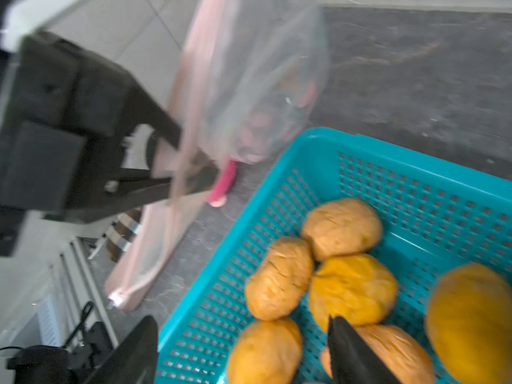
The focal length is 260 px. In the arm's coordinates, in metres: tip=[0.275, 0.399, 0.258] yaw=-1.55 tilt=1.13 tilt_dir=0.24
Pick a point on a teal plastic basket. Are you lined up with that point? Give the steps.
Teal plastic basket: at (454, 184)
Spot straight below the gripper: (346, 361)
Offset right in the image ≈ 0.120 m
Offset up in the image ≈ 0.107 m
Image right, in the arm's axes = (cos(yaw), sin(yaw)) = (cos(-1.55), sin(-1.55)) = (0.021, -1.000)
Image up, in the arm's axes = (-sin(yaw), cos(yaw)) = (1.000, 0.021)
Move = offset right * image right + offset up * image up = 0.120 * (0.021, -1.000) + 0.107 * (1.000, 0.021) = (0.110, -0.118) m
Goal = tip + move = (0.275, 0.399) + (0.110, -0.118) = (0.385, 0.281) m
Distance to move = sqrt(0.110^2 + (-0.118)^2) = 0.161 m
Lined up (within 0.02 m)? 0.161 >= 0.02, so no
